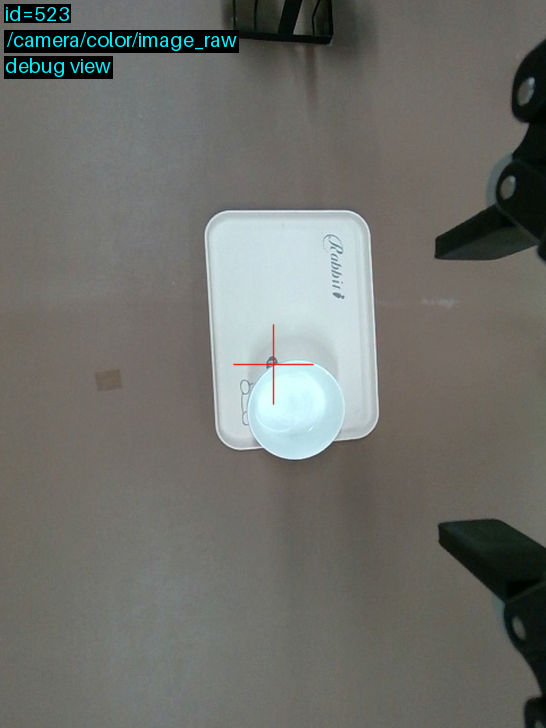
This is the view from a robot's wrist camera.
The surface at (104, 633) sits 0.552 m from the camera.
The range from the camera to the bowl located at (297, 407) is 0.571 m.
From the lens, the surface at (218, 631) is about 0.577 m away.
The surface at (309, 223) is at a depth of 0.585 m.
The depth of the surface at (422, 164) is 0.612 m.
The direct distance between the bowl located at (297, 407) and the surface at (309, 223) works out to 0.244 m.
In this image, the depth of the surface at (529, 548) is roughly 0.129 m.
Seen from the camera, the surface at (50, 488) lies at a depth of 0.536 m.
